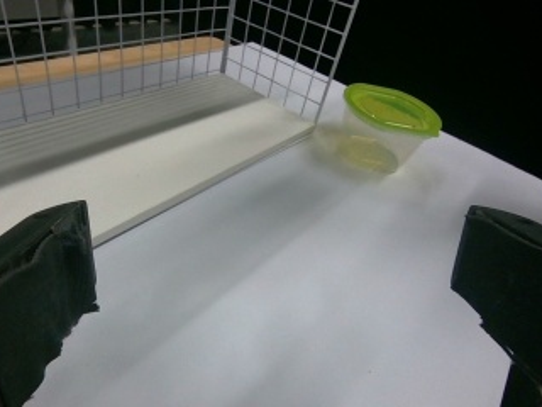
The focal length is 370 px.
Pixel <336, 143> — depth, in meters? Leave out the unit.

0.439

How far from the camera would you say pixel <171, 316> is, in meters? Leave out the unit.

0.222

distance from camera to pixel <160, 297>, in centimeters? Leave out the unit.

22.9

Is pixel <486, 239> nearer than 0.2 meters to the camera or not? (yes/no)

yes

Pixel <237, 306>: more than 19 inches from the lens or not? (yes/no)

no

